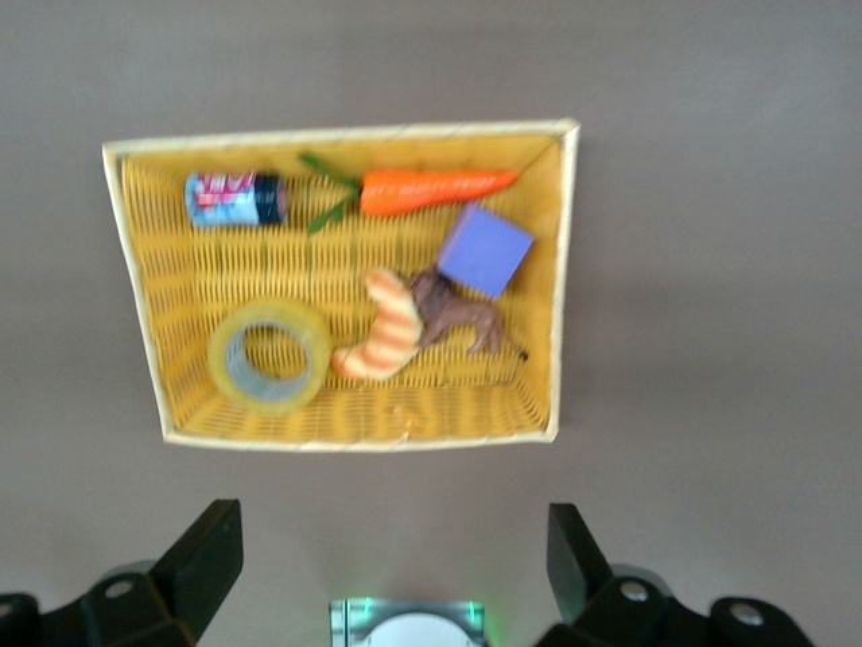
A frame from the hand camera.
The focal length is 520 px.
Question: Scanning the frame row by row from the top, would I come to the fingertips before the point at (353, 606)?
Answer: Yes.

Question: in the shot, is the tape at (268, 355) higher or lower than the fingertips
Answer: Higher.

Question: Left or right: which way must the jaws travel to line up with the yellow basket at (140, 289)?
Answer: Left.

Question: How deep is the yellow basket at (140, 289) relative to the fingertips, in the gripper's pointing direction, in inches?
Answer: 12.2 inches.

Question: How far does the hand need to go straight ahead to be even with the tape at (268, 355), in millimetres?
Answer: 386 millimetres.

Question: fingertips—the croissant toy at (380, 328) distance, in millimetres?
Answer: 353 millimetres.

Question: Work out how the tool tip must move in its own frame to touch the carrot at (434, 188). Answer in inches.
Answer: Right by 0.5 inches / up by 5.8 inches / forward by 12.8 inches.

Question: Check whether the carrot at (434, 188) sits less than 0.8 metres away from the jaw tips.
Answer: Yes.

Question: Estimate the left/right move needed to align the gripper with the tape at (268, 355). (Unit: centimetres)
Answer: Left by 16.0 centimetres.

